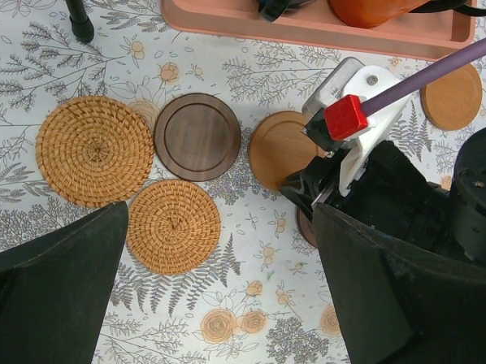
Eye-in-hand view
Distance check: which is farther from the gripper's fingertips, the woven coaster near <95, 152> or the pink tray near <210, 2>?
pink tray

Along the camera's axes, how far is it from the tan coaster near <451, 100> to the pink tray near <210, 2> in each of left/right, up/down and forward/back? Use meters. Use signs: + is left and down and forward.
[0.298, -0.076, -0.084]

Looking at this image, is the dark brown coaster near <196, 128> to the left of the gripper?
yep

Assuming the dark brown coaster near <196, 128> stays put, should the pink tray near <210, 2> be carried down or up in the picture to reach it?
down

